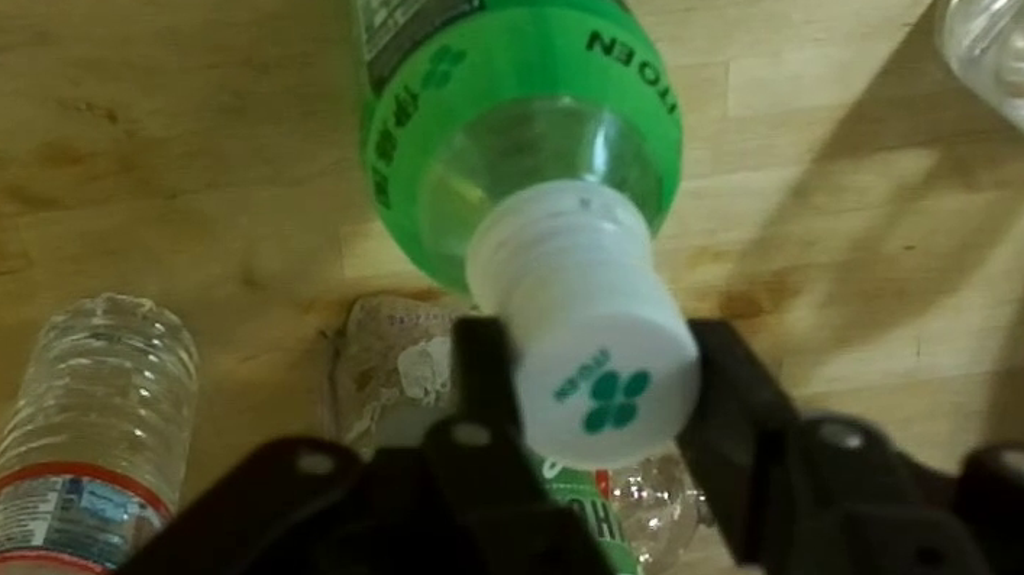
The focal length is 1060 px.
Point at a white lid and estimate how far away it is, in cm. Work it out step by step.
Location: (564, 278)
Edge pixels: (534, 187), (636, 460)
Span in pixels = √((636 - 534)² + (460 - 187)²) = 291 px
True span ≈ 4.7 cm
Depth = focal length · true span / span in pixels = 1060 · 4.7 / 291 = 17.1 cm
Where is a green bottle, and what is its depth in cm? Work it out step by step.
Location: (519, 100)
Edge pixels: (363, 162), (681, 139)
Span in pixels = √((681 - 363)² + (162 - 139)²) = 319 px
True span ≈ 6.1 cm
Depth = focal length · true span / span in pixels = 1060 · 6.1 / 319 = 20.3 cm
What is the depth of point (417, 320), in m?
0.391
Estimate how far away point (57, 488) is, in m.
0.314
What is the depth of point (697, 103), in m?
0.377
